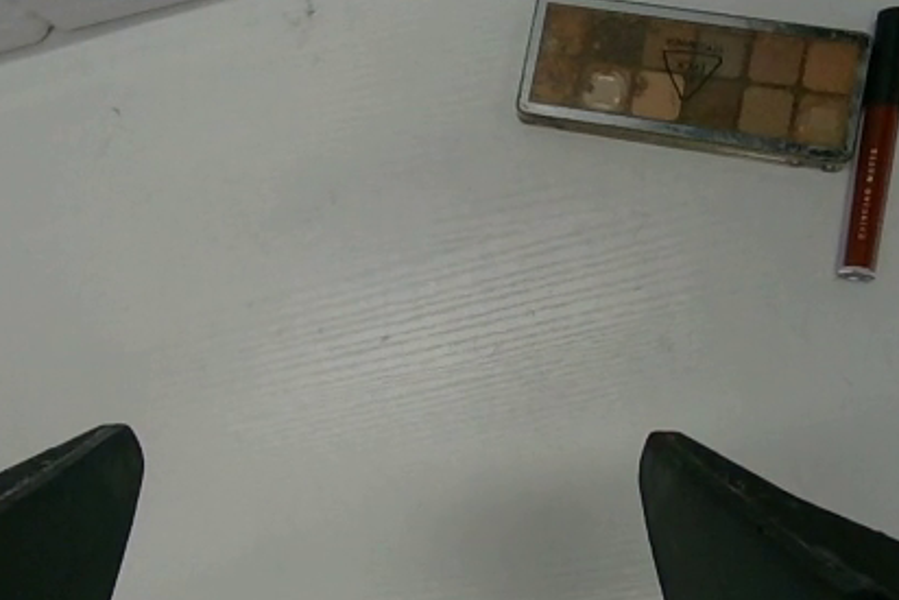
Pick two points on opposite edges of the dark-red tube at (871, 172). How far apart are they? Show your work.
Actual size ≈ 10.2 cm
Endpoints: (856, 276), (896, 8)
Size in the image = sqrt((896 - 856)^2 + (276 - 8)^2) = 271 px
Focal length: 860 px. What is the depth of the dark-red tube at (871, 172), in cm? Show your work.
Distance from the camera = focal length * actual size / size in the image = 860 * 10.2 / 271 = 32.4 cm
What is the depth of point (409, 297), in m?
0.348
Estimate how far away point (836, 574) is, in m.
0.083
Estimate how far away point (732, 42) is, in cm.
33.0
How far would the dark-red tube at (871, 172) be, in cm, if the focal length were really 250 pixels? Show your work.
Distance from the camera = focal length * actual size / size in the image = 250 * 10.2 / 271 = 9.4 cm
